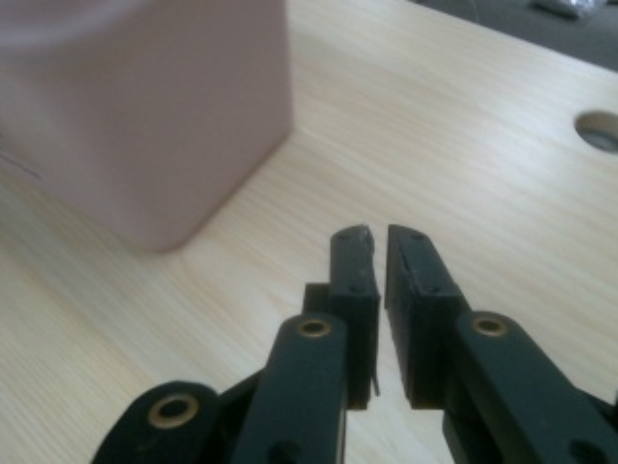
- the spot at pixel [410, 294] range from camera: 7.5 cm.
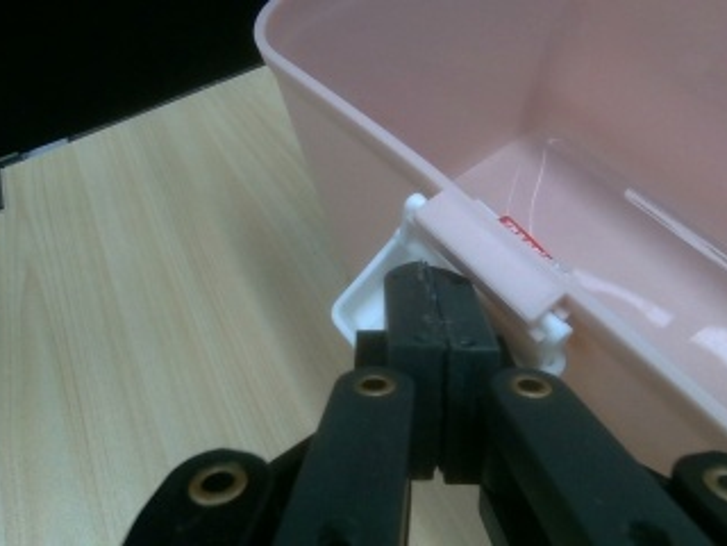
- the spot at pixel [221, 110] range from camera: 31.7 cm.
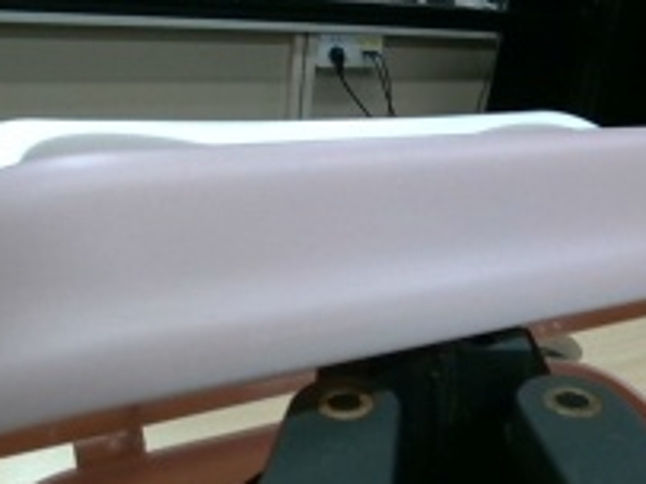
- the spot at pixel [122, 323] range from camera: 6.8 cm.
